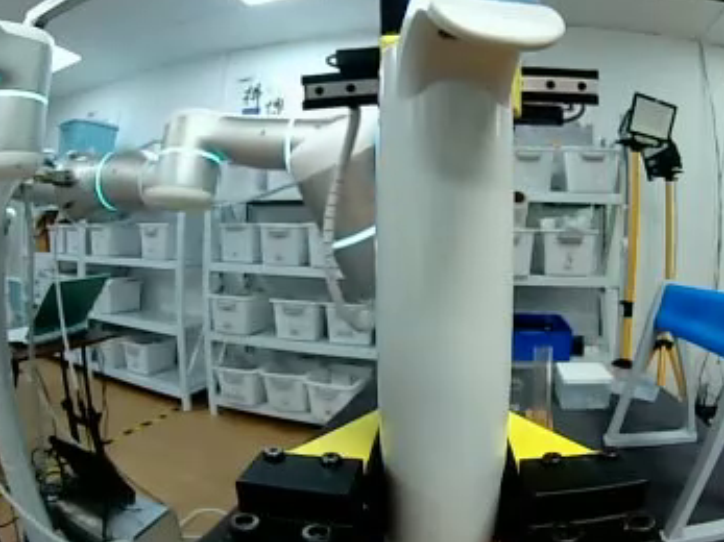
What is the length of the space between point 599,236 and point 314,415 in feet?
6.37

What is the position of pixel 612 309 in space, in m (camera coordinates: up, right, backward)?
(-0.240, 1.460, -2.287)

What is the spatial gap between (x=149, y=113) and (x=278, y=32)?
4.674 ft

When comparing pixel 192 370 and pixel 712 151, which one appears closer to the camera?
pixel 712 151

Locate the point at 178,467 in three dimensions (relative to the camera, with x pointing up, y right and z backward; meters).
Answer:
(-0.959, -0.947, -1.897)

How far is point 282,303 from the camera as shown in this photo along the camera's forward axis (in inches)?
96.83

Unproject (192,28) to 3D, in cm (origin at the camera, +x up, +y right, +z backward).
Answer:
(175.1, -133.9, -275.1)

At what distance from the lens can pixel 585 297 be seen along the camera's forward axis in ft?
8.01

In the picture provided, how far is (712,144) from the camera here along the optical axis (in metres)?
2.11

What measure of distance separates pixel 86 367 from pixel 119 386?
1.89m

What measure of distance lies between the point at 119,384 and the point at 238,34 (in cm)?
279.4

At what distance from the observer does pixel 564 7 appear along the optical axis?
217.5cm

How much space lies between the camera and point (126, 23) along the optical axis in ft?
8.41

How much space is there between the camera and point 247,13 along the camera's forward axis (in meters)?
2.61

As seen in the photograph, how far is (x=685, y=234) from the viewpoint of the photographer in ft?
7.24

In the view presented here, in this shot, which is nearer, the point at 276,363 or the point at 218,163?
the point at 218,163

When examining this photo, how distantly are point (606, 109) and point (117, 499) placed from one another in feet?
10.21

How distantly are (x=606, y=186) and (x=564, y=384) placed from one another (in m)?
1.55

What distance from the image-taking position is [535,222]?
2.20m

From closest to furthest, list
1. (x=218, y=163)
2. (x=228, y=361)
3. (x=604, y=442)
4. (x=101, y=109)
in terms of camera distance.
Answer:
1. (x=604, y=442)
2. (x=218, y=163)
3. (x=228, y=361)
4. (x=101, y=109)

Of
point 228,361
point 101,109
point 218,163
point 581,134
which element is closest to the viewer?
point 218,163

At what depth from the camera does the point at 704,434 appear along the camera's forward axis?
1.760 ft

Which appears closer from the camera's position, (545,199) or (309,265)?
(545,199)
